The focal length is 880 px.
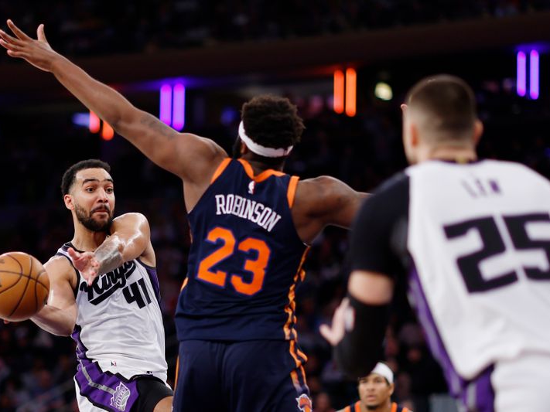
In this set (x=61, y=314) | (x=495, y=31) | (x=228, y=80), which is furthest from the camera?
(x=228, y=80)

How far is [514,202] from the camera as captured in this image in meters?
3.08

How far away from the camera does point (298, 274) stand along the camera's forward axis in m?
4.71

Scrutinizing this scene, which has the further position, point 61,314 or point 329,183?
point 61,314

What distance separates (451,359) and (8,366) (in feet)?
47.9

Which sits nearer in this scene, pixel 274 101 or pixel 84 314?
pixel 274 101

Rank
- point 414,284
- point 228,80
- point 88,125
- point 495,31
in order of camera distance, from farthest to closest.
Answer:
point 88,125, point 228,80, point 495,31, point 414,284

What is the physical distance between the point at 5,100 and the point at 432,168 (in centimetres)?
2392

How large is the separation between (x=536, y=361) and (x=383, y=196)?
2.49 feet

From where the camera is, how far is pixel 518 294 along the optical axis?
2.94 m

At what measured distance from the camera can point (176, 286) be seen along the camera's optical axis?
668 inches

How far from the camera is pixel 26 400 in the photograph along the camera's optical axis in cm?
1523

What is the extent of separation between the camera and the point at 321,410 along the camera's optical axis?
1162cm

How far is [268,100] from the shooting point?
4.70m

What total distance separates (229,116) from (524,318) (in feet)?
76.5

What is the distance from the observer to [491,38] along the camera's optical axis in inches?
756

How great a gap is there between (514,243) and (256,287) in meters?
1.79

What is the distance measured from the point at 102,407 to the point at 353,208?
2578 mm

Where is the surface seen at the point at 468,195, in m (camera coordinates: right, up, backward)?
(0.67, 0.04, -3.07)

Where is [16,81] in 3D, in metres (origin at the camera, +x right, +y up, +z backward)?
(-7.00, 3.37, -23.76)

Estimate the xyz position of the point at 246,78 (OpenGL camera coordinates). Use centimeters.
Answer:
(-73, 324, -2237)

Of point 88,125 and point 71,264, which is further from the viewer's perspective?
point 88,125

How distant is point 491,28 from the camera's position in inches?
749
